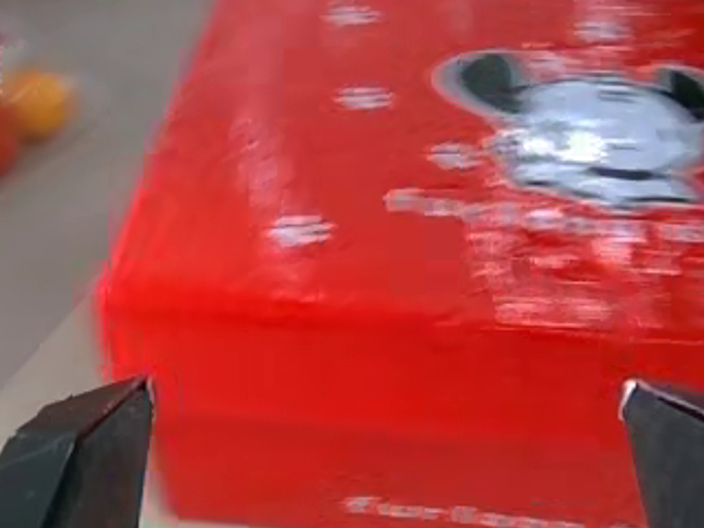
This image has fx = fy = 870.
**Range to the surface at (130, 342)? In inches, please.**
~6 in.

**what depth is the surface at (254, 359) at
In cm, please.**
~16 cm.

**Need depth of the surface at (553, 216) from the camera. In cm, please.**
~17 cm.

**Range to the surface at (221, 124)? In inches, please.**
~8 in.

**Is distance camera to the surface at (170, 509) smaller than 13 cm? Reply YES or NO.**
NO.

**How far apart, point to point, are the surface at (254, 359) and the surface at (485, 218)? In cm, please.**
~5 cm.

